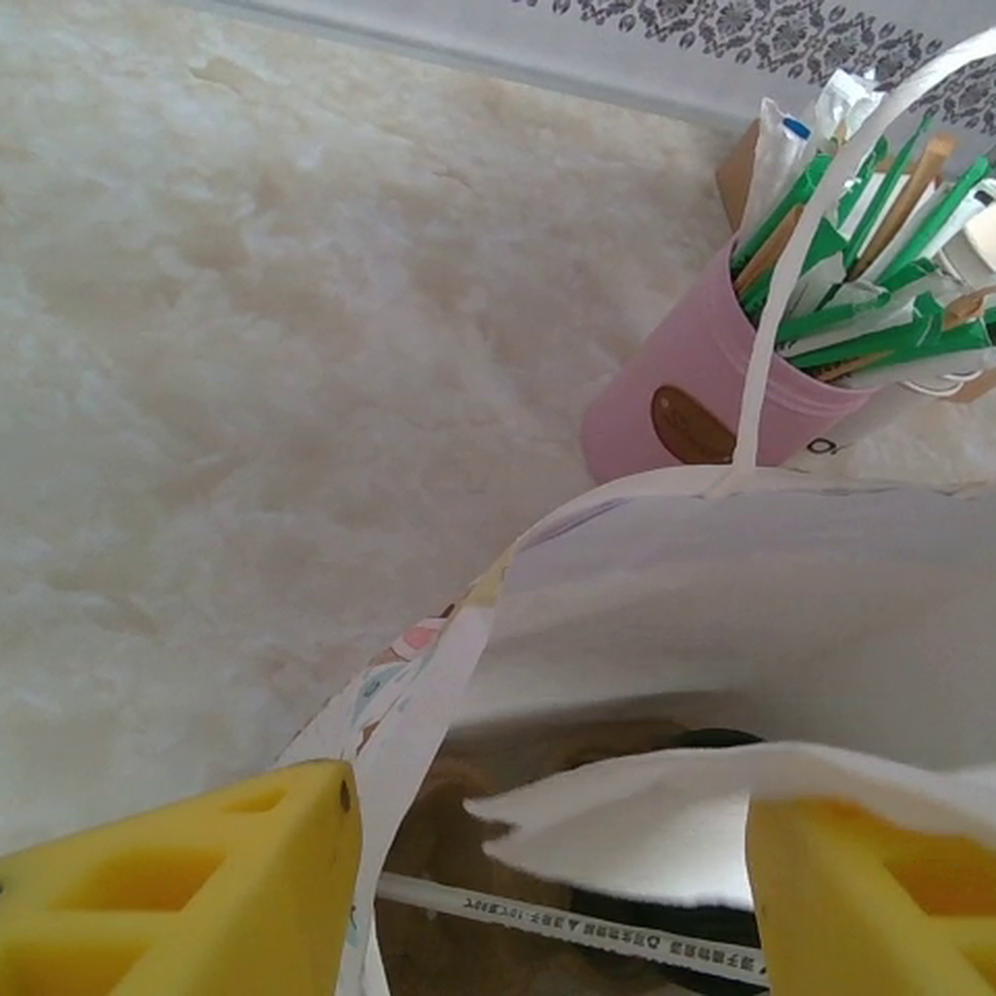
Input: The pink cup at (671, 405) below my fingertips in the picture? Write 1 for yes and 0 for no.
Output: 0
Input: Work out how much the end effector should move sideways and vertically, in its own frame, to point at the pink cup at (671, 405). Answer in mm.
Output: Right 59 mm / down 66 mm
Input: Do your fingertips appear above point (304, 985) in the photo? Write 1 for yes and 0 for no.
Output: 1
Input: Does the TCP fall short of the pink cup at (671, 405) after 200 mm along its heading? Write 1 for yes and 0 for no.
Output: 1
